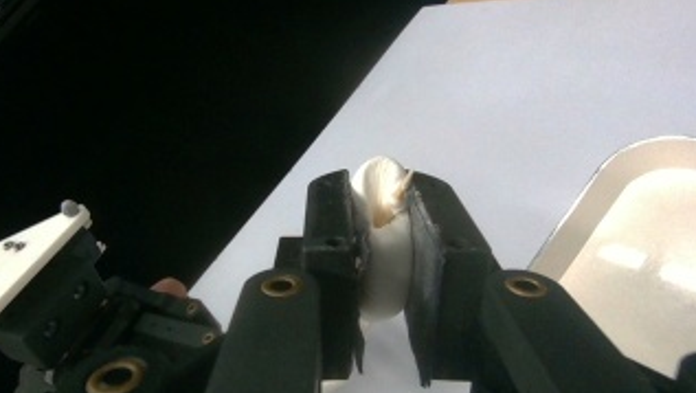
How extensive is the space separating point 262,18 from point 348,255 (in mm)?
1025

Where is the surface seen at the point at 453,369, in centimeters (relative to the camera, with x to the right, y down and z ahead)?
(1.8, 3.0, 8.4)

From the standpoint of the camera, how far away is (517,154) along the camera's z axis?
0.330 metres

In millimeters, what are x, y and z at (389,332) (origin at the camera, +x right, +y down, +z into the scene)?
(27, 88, 311)

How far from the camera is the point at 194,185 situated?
3.498 ft

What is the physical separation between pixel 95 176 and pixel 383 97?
2.469ft

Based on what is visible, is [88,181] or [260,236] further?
[88,181]

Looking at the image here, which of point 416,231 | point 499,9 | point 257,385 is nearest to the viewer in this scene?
point 257,385

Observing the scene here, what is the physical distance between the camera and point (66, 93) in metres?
0.916

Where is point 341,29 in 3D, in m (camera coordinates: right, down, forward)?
(-0.016, -0.382, 1.083)

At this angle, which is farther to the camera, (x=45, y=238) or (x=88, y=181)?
(x=88, y=181)

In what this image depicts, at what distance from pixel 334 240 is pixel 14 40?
1.045 meters

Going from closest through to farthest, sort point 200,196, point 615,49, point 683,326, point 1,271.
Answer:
point 1,271 < point 683,326 < point 615,49 < point 200,196

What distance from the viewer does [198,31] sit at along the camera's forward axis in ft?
3.175

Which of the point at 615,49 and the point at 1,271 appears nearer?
the point at 1,271

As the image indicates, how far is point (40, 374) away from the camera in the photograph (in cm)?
21.2

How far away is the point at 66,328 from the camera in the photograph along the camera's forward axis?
204 millimetres

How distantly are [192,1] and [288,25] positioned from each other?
207 mm

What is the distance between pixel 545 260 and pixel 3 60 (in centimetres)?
101.5

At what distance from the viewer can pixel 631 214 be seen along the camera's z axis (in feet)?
0.830

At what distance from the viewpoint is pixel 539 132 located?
33.0 cm

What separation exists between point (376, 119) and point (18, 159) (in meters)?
0.818

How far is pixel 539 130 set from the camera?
13.01 inches
